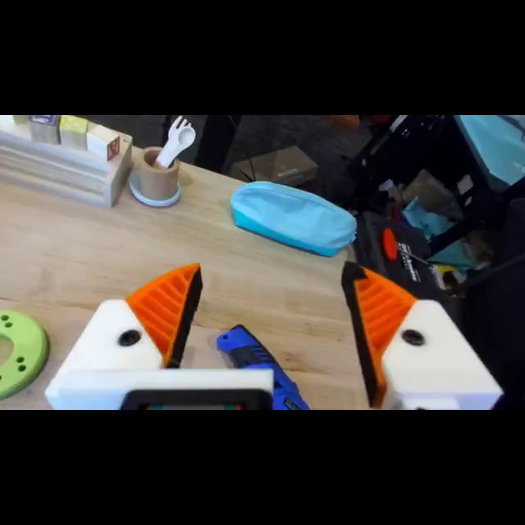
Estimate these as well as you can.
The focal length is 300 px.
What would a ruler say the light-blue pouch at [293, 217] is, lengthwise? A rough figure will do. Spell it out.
Two hundred forty millimetres.

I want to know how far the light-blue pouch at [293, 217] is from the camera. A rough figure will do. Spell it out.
Five hundred twenty-four millimetres.

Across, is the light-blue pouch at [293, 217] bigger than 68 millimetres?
Yes.

